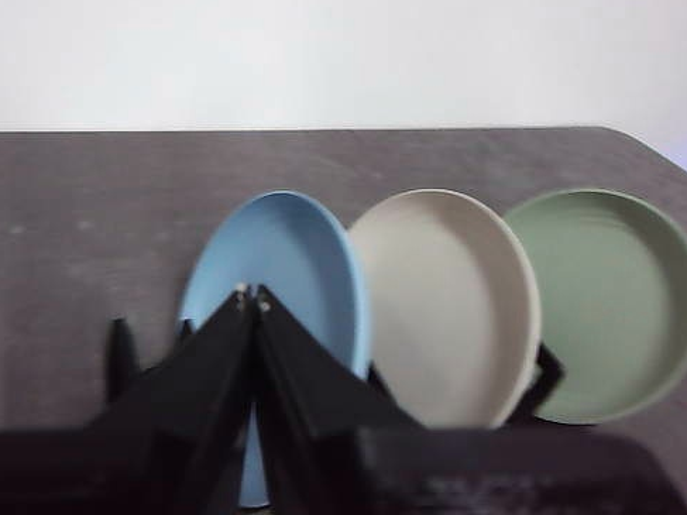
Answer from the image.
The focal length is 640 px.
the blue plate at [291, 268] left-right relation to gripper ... right
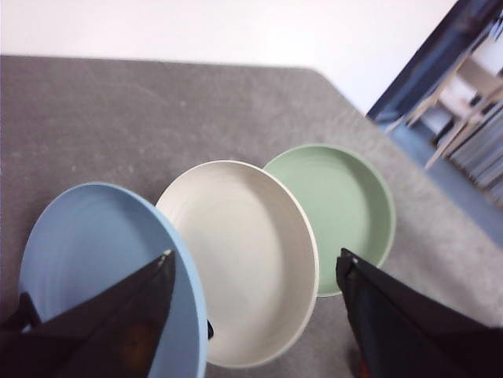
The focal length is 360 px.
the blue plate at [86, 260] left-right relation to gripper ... left
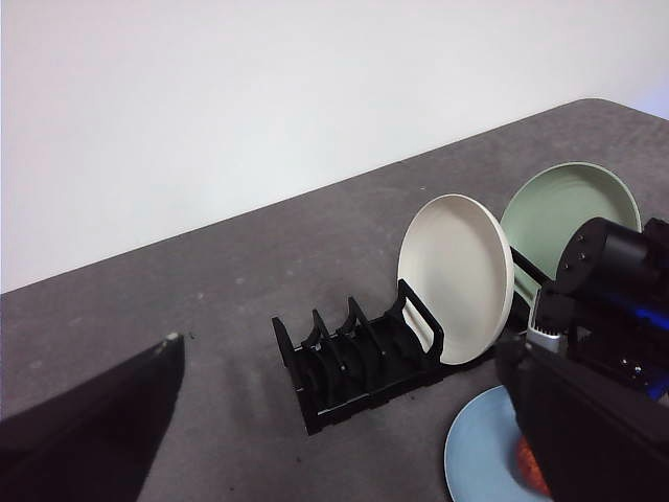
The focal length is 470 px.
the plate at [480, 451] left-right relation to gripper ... right
